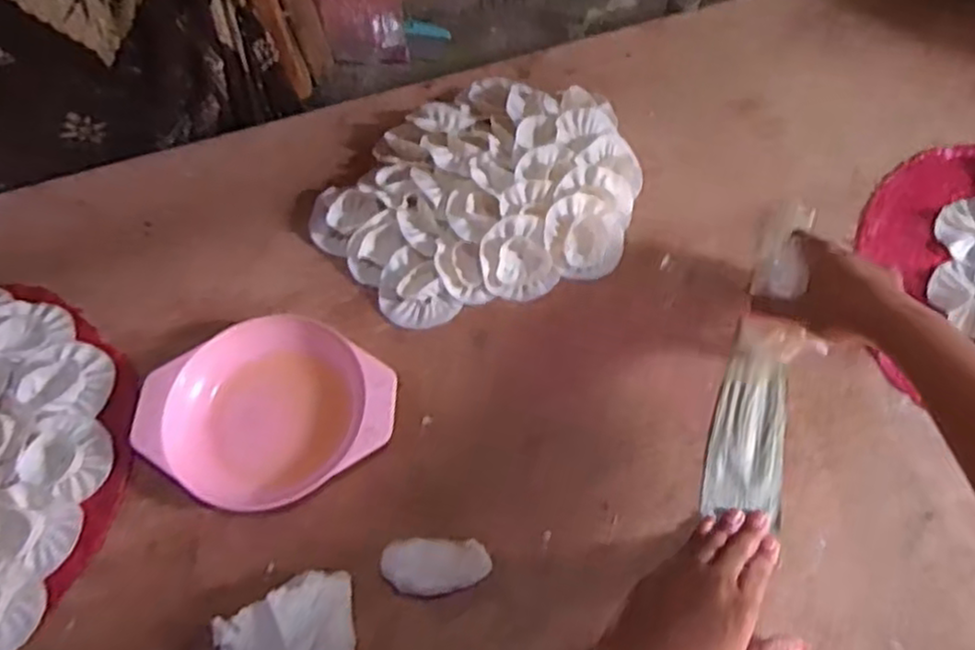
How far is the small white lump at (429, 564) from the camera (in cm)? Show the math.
Opposite edges: (379, 566), (493, 566)
Real size ≈ 8.0 cm
Size in pixels = 493 − 379 = 114 px
Focal length ≈ 720 px
Distance = focal length × real size ÷ size in pixels = 720 × 8.0 ÷ 114 = 50.5 cm
